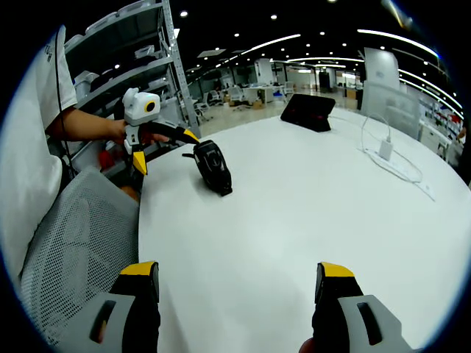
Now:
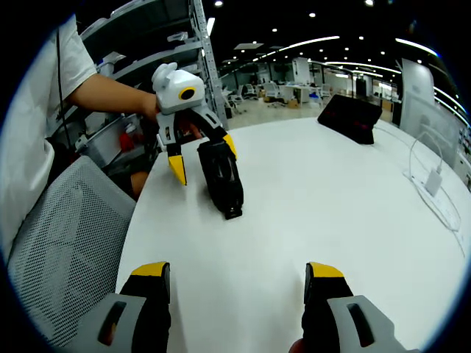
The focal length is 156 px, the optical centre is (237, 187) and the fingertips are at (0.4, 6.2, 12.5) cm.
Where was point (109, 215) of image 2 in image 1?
[117, 217]
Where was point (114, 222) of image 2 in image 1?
[123, 223]
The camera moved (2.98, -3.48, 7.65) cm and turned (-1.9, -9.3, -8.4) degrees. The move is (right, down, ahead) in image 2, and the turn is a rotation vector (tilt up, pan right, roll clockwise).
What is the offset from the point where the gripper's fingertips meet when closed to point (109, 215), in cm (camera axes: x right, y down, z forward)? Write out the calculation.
In image 1: (117, 217)
Lens distortion: too large to triangulate
Depth ≈ 21.6 cm
Right of the camera ≈ -24.1 cm
Down from the camera ≈ 5.4 cm
Offset = (right, down, depth) − fingertips = (-24.1, 5.4, 21.6) − (0.4, 6.2, 12.5) = (-24.5, -0.8, 9.1) cm
Would closing now pinch that exact spot? no
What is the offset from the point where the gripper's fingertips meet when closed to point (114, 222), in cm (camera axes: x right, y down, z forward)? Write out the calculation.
In image 1: (123, 223)
Lens distortion: too large to triangulate
Depth ≈ 22.0 cm
Right of the camera ≈ -23.1 cm
Down from the camera ≈ 6.6 cm
Offset = (right, down, depth) − fingertips = (-23.1, 6.6, 22.0) − (0.4, 6.2, 12.5) = (-23.5, 0.4, 9.5) cm
Would closing now pinch that exact spot? no
